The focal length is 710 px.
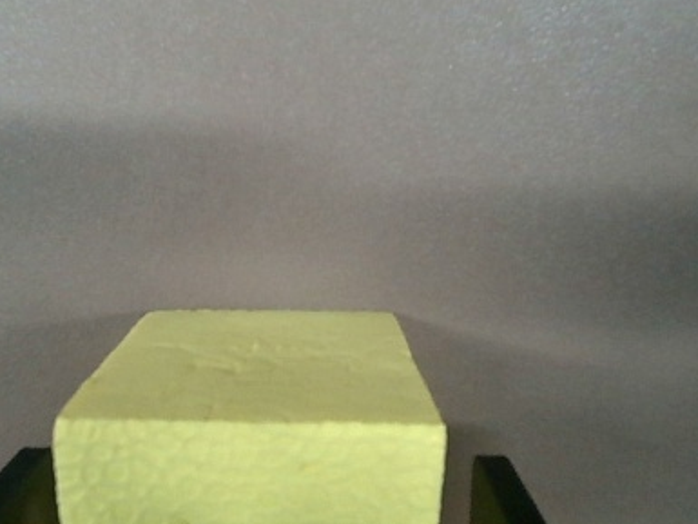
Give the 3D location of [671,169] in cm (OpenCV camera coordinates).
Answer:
(7.3, -2.1, 16.1)

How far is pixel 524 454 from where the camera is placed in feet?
0.57

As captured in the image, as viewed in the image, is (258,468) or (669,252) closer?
(258,468)

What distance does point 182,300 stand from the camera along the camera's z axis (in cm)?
16.2

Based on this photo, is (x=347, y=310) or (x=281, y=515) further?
(x=347, y=310)

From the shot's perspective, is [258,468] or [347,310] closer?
[258,468]

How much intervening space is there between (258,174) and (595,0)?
0.272ft

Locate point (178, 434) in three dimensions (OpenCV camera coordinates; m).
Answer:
(-0.026, 0.026, 0.107)

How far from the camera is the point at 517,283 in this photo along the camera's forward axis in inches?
6.50

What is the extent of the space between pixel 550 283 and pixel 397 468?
0.240 feet

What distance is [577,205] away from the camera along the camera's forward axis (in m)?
0.16

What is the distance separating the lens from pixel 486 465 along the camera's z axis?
14.8 cm

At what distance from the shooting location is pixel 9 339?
0.16m

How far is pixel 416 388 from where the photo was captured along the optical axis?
0.12m

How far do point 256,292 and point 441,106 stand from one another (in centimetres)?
5.9

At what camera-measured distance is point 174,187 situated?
0.16 m

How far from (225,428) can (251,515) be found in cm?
1.5
